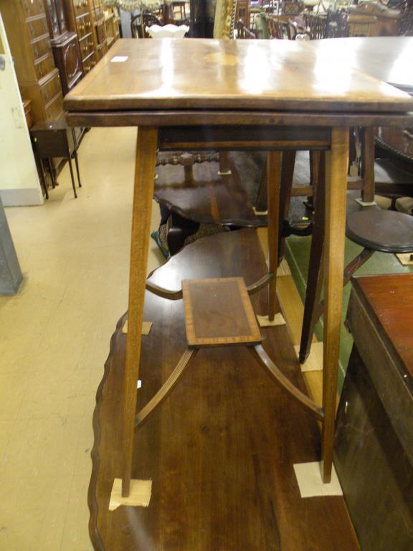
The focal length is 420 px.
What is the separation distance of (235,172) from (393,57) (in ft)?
3.33

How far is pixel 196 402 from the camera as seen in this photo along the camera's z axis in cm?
116

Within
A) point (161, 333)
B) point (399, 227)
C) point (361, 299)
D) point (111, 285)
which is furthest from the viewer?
point (111, 285)

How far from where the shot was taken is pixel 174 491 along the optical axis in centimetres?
95

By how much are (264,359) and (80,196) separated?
8.26ft

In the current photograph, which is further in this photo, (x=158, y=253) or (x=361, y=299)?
(x=158, y=253)

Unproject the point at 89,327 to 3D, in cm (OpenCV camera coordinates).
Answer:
(-51, 23, 183)

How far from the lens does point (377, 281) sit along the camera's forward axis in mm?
809

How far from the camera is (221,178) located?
87.4 inches

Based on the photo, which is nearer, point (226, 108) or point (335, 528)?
point (226, 108)

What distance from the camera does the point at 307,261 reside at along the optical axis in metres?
2.01

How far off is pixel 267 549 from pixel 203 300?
1.80 ft

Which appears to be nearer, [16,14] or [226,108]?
[226,108]

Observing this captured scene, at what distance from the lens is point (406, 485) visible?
666 mm

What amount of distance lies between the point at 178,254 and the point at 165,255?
622 millimetres

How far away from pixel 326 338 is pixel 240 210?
1160 millimetres

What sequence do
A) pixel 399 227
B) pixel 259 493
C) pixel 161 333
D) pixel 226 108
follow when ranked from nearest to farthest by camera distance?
pixel 226 108
pixel 259 493
pixel 399 227
pixel 161 333

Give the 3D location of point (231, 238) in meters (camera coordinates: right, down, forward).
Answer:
(0.11, -0.16, 1.87)

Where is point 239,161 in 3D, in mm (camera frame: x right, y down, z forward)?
(196, -687, 2521)

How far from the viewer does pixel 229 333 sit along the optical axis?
0.92 meters

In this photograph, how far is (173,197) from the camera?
2002mm

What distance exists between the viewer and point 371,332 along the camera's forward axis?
0.74 meters

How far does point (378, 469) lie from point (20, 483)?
1.03 meters
